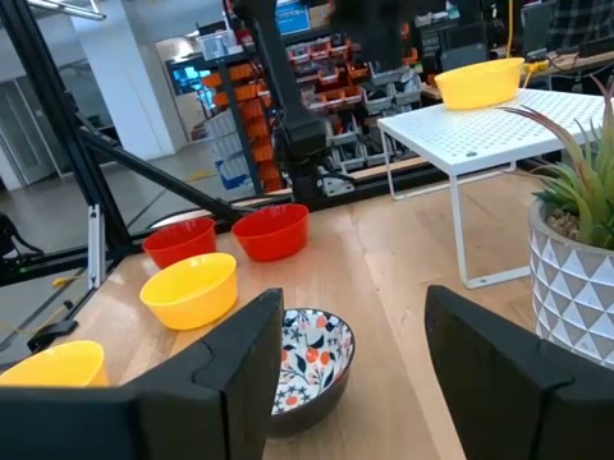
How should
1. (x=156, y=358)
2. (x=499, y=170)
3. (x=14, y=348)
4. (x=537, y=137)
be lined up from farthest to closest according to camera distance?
1. (x=14, y=348)
2. (x=499, y=170)
3. (x=156, y=358)
4. (x=537, y=137)

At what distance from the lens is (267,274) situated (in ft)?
1.859

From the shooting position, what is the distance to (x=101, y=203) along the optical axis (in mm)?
731

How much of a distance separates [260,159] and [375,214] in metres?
2.301

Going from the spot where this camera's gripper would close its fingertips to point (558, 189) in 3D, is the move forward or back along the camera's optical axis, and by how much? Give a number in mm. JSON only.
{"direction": "forward", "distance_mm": 157}

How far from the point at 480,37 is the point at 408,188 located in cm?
186.5

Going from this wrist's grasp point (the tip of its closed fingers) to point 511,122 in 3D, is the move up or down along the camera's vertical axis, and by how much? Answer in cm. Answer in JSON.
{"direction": "up", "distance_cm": 14.0}

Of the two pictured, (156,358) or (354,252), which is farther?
(354,252)

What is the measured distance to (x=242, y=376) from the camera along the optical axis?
67mm

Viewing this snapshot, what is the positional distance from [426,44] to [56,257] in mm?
2128

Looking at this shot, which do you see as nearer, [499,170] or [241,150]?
[499,170]

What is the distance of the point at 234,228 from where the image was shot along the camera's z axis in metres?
0.637

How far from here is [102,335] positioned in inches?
20.51

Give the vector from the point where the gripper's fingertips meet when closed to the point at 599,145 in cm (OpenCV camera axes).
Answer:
(15.1, -6.7, 11.9)

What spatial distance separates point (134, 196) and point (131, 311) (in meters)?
3.554

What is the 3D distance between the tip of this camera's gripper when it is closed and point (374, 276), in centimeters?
39.2

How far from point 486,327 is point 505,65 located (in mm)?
632

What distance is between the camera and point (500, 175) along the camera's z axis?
0.693 metres

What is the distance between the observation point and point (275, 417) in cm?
26.8

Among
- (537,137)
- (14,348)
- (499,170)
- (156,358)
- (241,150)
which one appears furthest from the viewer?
(241,150)

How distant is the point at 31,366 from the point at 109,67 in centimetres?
465.0

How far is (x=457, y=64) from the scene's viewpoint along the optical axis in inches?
85.63

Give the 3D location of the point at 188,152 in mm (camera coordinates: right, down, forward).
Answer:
(-1283, -838, 4519)

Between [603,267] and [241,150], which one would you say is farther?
[241,150]

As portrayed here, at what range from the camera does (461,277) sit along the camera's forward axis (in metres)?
0.425

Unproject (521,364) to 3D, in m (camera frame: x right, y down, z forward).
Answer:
(0.034, 0.021, 0.065)

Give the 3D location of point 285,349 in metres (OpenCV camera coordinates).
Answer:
(-0.018, 0.103, 0.359)
